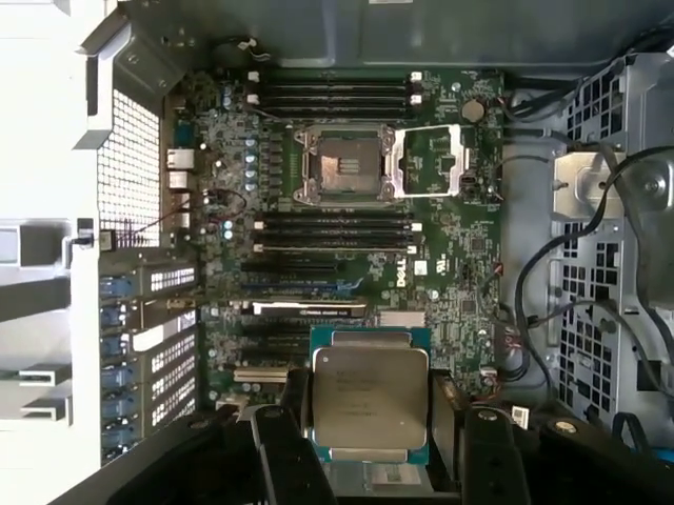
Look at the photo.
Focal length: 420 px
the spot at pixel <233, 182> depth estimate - 0.394m
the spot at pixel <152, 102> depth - 0.338m
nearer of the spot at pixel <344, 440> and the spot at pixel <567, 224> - the spot at pixel <344, 440>
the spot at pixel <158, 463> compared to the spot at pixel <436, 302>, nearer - the spot at pixel <158, 463>
